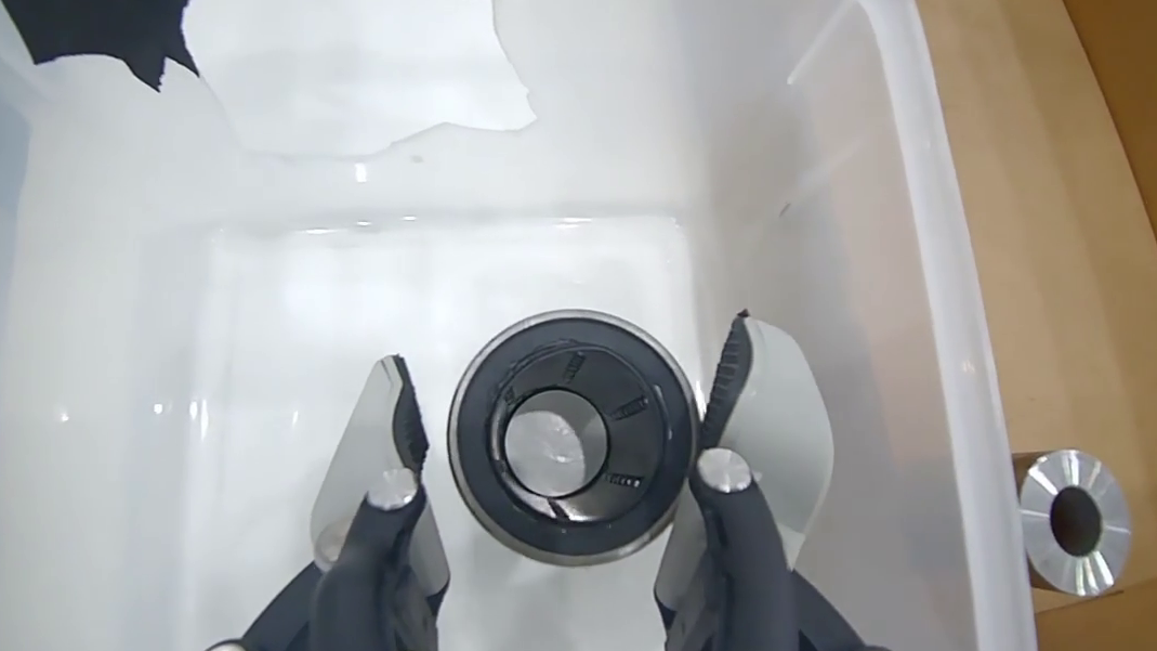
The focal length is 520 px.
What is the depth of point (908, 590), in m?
0.095
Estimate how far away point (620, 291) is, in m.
0.181
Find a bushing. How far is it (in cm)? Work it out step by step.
Pixel: (1075, 522)
Opposite edges: (1067, 449), (1084, 597)
Size in the image = √((1084 − 1067)² + (597 − 449)²) = 149 px
True size ≈ 3.8 cm
Depth = focal length × true size ÷ size in the image = 520 × 3.8 ÷ 149 = 13.3 cm
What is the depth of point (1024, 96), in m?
0.211
